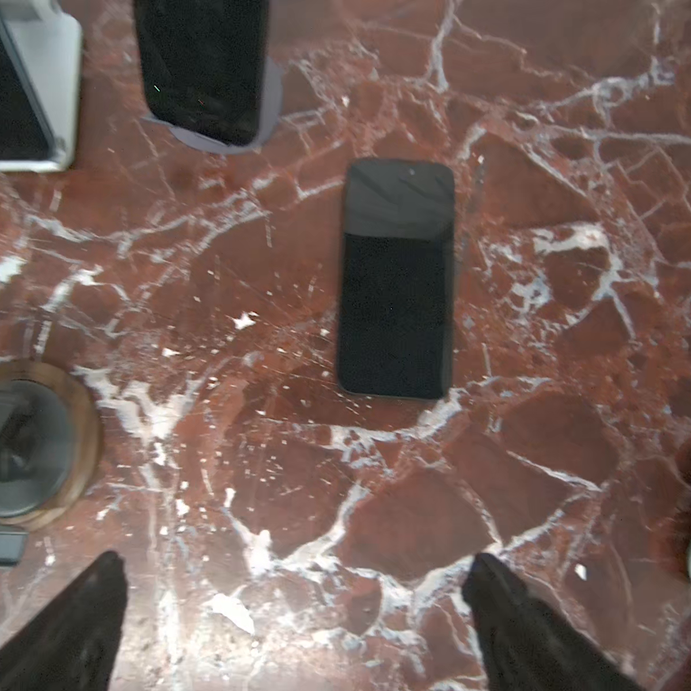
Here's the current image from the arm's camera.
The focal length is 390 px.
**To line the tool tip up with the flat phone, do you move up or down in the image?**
up

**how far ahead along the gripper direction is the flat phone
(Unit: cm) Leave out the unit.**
17.8

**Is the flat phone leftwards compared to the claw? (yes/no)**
No.

